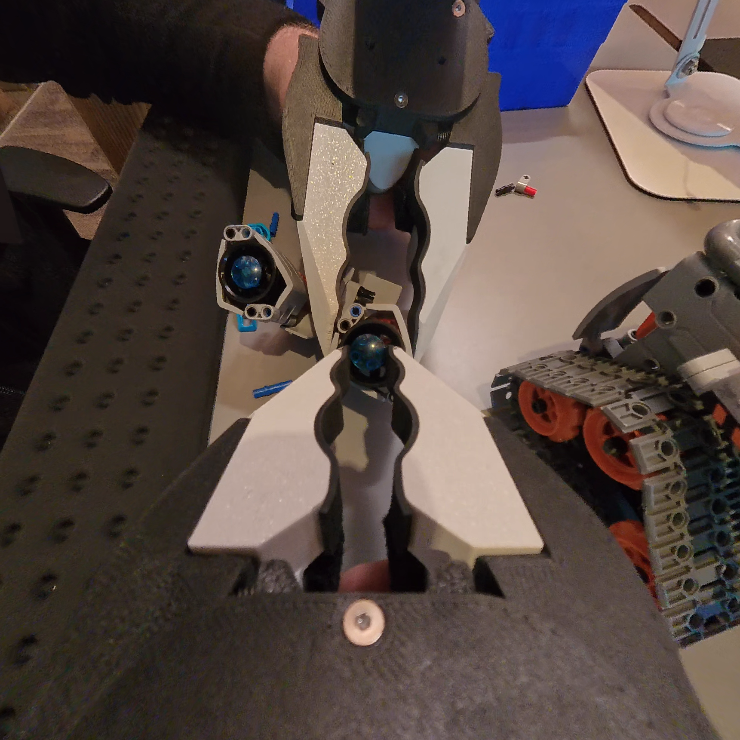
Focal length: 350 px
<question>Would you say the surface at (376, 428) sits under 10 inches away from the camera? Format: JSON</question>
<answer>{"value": true}</answer>
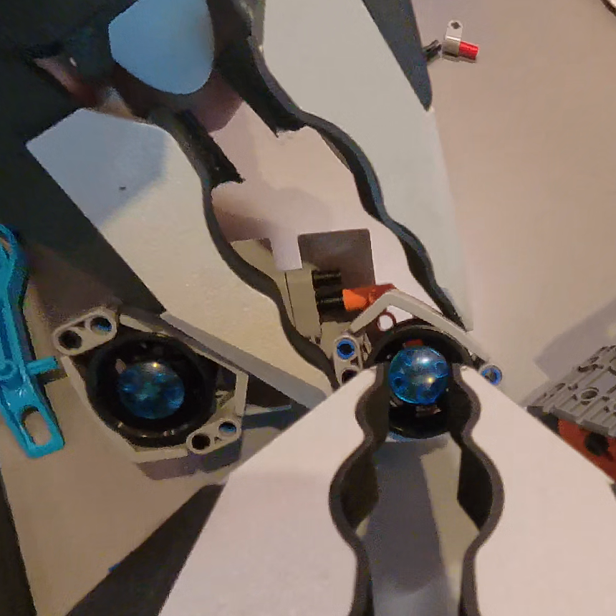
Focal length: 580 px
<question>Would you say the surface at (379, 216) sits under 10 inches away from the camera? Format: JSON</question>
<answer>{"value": true}</answer>
